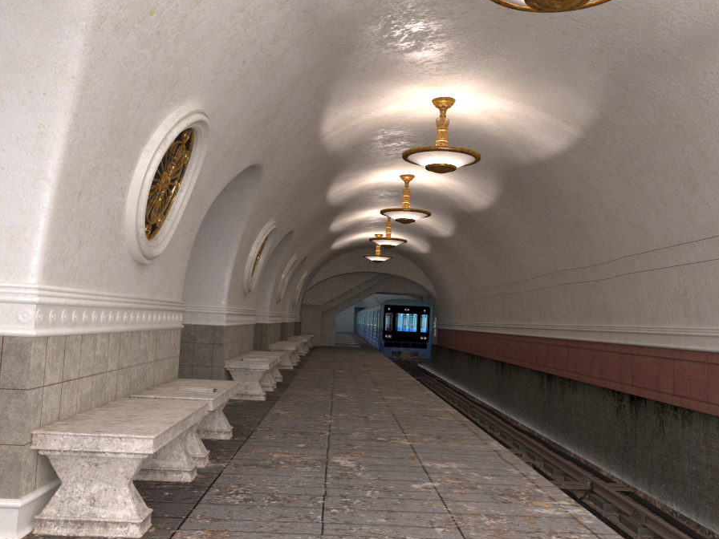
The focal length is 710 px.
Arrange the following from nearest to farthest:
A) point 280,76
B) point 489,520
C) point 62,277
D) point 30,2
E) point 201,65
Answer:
point 30,2 < point 62,277 < point 489,520 < point 201,65 < point 280,76

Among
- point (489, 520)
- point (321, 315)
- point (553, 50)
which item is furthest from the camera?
point (321, 315)

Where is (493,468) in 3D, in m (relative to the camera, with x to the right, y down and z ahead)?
(1.08, 1.59, 5.72)

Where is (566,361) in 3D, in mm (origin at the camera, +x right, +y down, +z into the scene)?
(3676, 1633, 12649)

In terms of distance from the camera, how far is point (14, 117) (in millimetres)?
3478

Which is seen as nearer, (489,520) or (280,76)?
(489,520)

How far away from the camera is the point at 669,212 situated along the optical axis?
8.14 m

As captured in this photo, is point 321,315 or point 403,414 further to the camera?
point 321,315

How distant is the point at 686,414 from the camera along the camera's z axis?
27.7ft

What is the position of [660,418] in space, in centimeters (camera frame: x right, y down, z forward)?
(386, 190, 910)

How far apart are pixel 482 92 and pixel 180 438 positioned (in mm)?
5782

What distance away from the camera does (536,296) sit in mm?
14470

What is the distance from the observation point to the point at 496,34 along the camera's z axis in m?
7.00

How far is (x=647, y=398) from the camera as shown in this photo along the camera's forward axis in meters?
9.28

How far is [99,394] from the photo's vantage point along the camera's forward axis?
4550 millimetres

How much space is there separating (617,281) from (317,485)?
22.5ft

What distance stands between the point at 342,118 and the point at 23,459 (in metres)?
6.30

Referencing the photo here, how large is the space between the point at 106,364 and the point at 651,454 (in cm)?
742

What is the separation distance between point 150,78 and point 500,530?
3294mm

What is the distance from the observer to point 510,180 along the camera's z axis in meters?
11.9

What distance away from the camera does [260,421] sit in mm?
7655

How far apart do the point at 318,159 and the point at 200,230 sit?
210 centimetres

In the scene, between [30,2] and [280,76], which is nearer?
[30,2]
